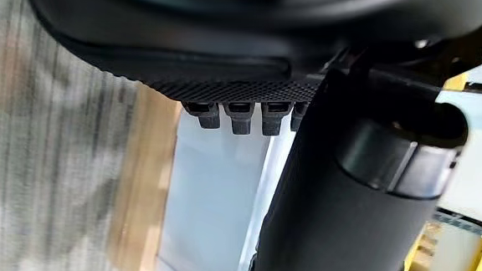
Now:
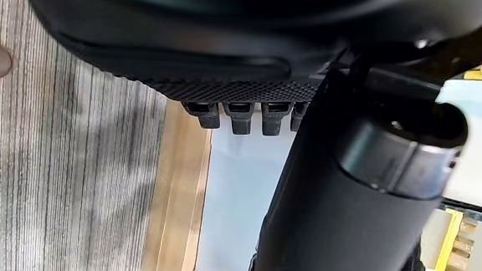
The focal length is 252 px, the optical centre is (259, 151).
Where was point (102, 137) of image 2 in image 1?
[66, 118]
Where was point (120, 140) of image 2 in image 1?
[85, 122]
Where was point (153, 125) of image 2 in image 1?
[121, 110]
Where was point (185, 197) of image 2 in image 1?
[149, 184]
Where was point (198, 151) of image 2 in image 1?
[164, 139]
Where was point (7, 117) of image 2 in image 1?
out of view
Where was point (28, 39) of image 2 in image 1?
out of view
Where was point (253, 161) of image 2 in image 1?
[215, 152]
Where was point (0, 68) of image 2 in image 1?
out of view
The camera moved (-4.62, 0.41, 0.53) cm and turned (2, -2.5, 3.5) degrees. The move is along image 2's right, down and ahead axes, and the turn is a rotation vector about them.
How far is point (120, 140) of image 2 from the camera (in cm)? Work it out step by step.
Match in image 1: (85, 122)
Lens distortion: small
Corrected for the turn = (85, 122) rotated by (-2, 2.5, -3.5) degrees = (100, 142)
Disparity in x = 100 - 120 = -20 px
Pixels from centre = 100 - 259 = -159 px
Depth = (focal length * move right - pixels from centre * move ahead) / disparity = (252 * (-4.62) - (-159) * 0.53) / (-20) = (-1164.24 - (-84.27)) / (-20) = -1079.97 / (-20) = 54.0 cm
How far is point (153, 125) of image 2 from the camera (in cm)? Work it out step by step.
Match in image 1: (121, 110)
Lens distortion: small
Corrected for the turn = (121, 110) rotated by (-2, 2.5, -3.5) degrees = (134, 128)
Disparity in x = 134 - 153 = -19 px
Pixels from centre = 134 - 259 = -125 px
Depth = (focal length * move right - pixels from centre * move ahead) / disparity = (252 * (-4.62) - (-125) * 0.53) / (-19) = (-1164.24 - (-66.25)) / (-19) = -1097.99 / (-19) = 57.8 cm
